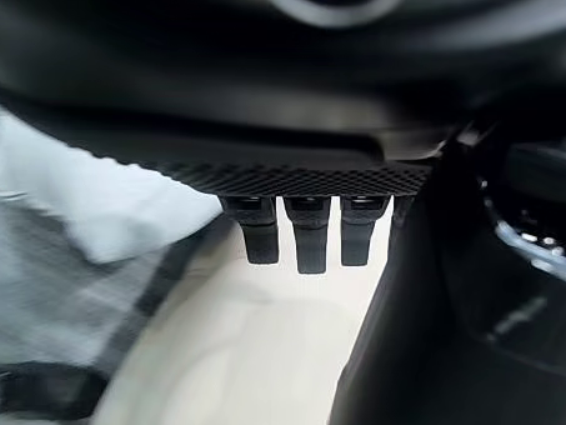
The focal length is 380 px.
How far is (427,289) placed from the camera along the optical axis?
0.061 meters

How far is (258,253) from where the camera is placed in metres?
0.156

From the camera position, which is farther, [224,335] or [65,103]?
[224,335]

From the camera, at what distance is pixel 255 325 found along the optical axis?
10.98 inches

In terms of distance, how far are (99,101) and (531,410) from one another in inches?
3.28

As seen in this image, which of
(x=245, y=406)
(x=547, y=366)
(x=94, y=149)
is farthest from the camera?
(x=245, y=406)

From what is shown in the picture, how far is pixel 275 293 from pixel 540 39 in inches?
10.20

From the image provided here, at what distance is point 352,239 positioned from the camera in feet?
0.461

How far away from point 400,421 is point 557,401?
27 mm

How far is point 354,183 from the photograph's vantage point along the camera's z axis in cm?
8.5

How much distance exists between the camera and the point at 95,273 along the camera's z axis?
663 mm

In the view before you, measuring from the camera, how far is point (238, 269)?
12.23 inches

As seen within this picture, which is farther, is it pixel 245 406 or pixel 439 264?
pixel 245 406

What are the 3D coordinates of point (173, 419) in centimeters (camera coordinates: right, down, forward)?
(-7.4, 14.3, 26.9)

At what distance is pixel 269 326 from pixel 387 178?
0.220 meters

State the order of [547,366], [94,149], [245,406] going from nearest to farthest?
[547,366] → [94,149] → [245,406]

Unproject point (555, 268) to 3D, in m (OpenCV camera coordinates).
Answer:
(0.038, 0.008, 0.048)

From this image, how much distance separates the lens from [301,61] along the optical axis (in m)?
0.053

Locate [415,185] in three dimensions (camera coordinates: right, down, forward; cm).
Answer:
(3.0, -0.6, 8.3)

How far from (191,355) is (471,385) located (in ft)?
0.862

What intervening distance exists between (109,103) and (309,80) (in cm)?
3.1

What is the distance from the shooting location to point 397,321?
0.066 meters
